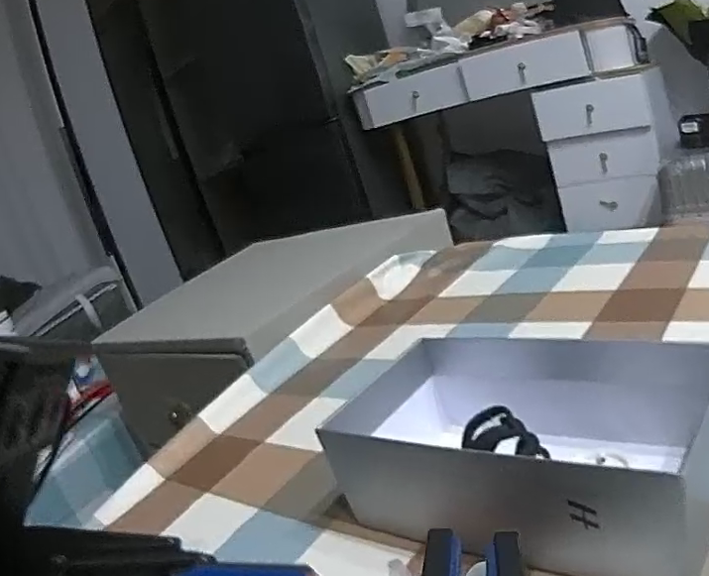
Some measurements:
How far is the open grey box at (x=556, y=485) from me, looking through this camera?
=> 0.208 m
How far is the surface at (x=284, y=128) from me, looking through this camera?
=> 2.262 m
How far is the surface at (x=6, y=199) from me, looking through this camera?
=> 3.155 m
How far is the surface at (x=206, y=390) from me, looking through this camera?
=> 0.655 m
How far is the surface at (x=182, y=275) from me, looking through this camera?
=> 3.127 m
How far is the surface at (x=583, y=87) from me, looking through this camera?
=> 1.609 m
